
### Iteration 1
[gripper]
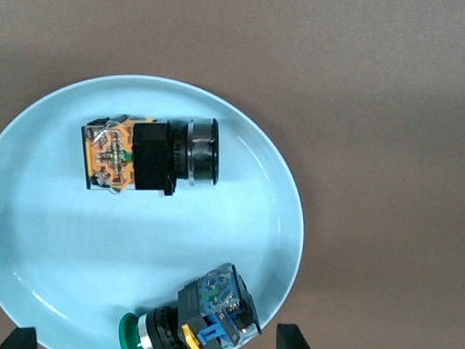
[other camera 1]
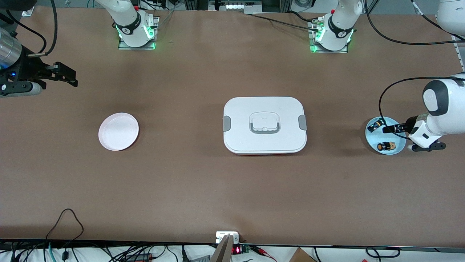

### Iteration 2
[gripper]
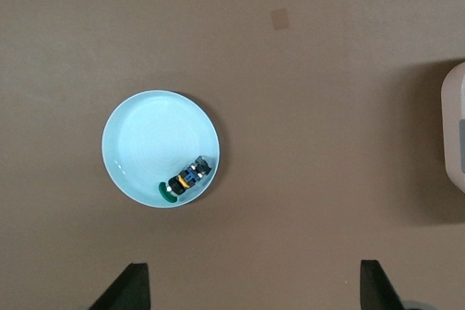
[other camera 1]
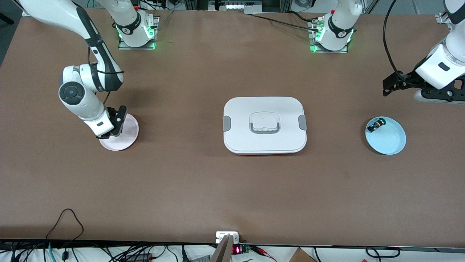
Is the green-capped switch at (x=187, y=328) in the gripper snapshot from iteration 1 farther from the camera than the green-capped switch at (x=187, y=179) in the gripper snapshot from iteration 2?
no
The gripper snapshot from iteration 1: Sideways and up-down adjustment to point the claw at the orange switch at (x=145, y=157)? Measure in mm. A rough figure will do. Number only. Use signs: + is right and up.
(-9, +70)
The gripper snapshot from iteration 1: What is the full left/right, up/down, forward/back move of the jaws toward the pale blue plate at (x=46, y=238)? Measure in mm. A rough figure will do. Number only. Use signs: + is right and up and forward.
(-73, +20, +81)
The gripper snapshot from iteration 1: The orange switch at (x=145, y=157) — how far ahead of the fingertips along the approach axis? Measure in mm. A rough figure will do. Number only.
42
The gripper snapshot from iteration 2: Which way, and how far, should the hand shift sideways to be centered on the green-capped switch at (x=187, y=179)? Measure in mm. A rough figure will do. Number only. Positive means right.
-129
